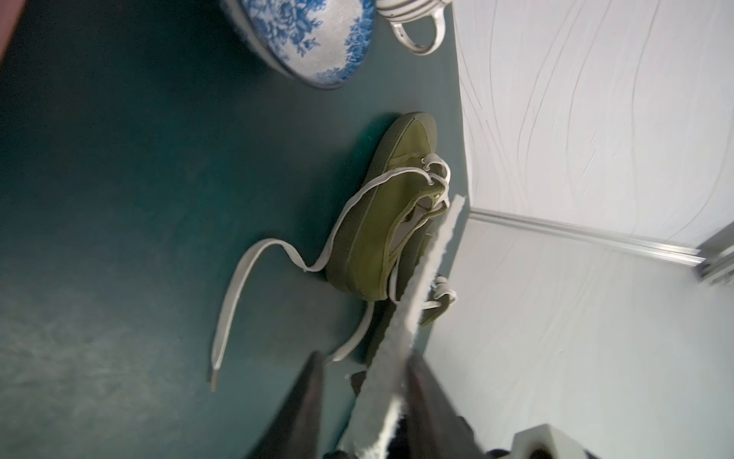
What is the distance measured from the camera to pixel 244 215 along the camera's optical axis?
188 millimetres

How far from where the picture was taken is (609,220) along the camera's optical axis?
701mm

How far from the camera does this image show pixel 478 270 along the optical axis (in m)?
0.819

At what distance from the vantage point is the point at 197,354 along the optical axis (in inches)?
7.05

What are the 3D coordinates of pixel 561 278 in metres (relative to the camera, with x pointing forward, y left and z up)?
(0.724, -0.559, -0.147)

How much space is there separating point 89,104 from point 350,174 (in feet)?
0.650

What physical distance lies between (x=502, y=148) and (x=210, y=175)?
68.8cm

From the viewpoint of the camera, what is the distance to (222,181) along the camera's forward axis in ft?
0.558

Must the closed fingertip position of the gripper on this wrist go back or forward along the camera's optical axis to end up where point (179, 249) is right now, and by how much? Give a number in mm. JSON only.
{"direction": "forward", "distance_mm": 62}

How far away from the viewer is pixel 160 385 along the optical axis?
0.535ft

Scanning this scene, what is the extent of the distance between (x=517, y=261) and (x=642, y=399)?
1.196 ft

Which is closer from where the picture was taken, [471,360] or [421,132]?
[421,132]

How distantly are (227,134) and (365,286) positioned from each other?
16.0cm

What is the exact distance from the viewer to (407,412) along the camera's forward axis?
8.7 cm

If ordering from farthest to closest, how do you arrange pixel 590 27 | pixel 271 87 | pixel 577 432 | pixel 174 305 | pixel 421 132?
pixel 577 432 > pixel 590 27 > pixel 421 132 > pixel 271 87 > pixel 174 305

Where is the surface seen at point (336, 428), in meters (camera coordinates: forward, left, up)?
(0.369, 0.038, -0.276)

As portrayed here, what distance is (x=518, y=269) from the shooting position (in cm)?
77.7

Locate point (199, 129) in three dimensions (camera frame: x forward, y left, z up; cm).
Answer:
(15.3, 9.8, 5.2)

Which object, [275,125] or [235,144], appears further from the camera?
[275,125]

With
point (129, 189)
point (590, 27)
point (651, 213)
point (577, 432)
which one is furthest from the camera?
point (651, 213)

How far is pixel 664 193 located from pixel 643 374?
386 mm

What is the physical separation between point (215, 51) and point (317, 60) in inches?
2.35

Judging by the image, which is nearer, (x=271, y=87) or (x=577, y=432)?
(x=271, y=87)

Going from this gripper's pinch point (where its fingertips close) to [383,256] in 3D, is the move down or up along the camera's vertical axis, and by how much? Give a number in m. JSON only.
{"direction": "up", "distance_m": 0.022}

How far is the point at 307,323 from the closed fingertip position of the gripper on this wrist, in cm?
19.0

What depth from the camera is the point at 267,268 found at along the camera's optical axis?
0.701 feet

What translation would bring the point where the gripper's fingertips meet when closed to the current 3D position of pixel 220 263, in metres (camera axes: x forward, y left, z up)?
(0.085, 0.100, 0.024)
